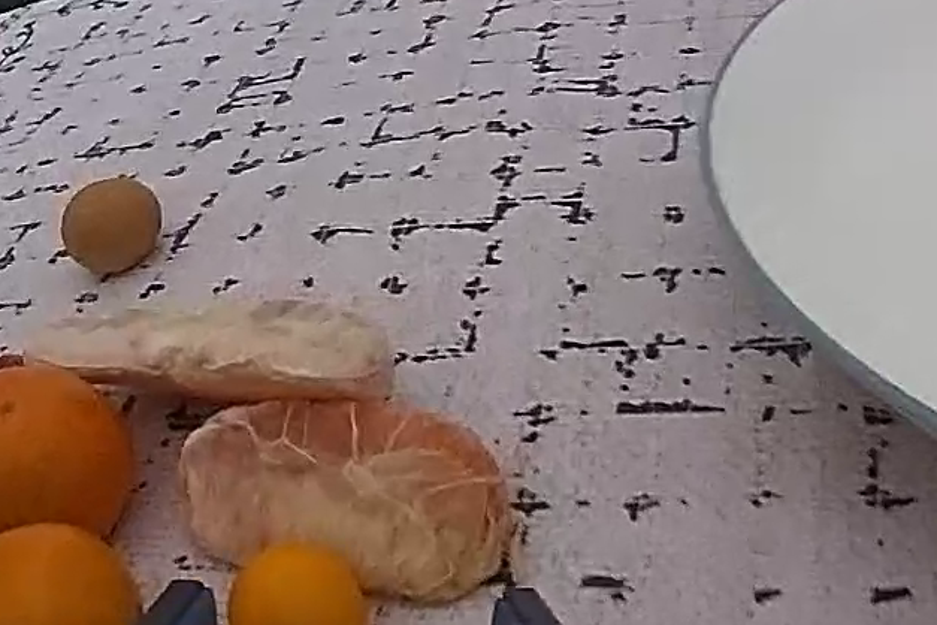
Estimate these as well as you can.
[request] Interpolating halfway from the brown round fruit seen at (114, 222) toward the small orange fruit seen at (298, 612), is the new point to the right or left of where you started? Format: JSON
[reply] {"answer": "right"}
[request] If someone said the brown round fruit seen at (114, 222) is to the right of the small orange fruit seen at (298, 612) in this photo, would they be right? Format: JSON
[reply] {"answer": "no"}
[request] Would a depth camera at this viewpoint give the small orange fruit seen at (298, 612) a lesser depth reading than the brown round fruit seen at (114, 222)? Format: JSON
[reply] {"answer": "yes"}
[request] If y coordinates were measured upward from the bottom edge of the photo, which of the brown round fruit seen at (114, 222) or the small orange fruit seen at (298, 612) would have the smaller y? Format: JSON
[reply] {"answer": "the small orange fruit"}
